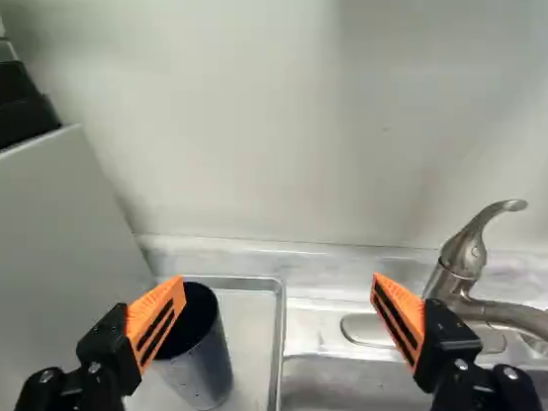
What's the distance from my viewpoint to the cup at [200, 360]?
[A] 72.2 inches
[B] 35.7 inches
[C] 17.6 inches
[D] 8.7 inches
D
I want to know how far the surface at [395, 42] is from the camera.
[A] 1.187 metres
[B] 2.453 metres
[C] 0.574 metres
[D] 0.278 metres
D
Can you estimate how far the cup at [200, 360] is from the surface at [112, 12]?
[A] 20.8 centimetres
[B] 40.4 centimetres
B
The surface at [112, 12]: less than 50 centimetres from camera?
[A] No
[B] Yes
B
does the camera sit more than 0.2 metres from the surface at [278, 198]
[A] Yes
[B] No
A
